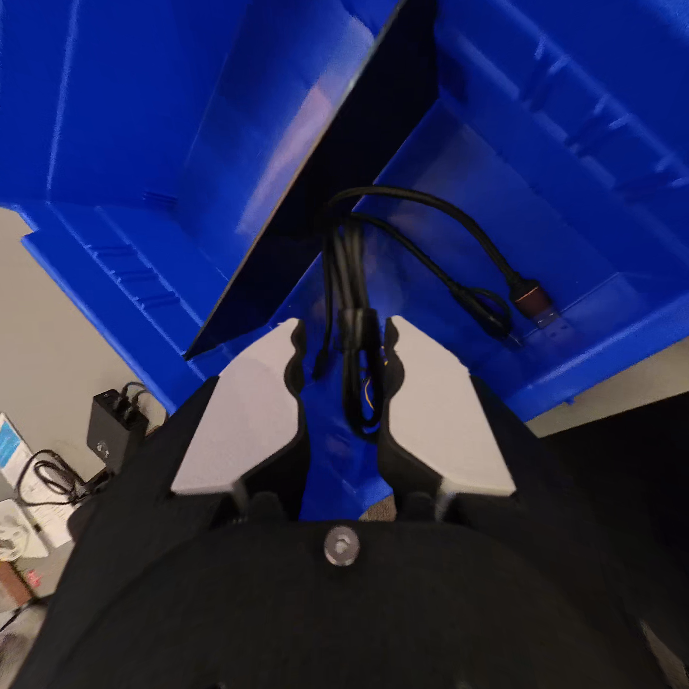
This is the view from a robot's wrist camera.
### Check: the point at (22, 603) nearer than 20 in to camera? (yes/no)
No

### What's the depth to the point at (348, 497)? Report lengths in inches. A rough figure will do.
7 in

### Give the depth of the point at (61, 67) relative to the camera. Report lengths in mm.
146 mm

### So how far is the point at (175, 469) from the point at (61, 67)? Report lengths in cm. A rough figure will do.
21 cm

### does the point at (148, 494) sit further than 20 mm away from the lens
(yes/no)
Yes

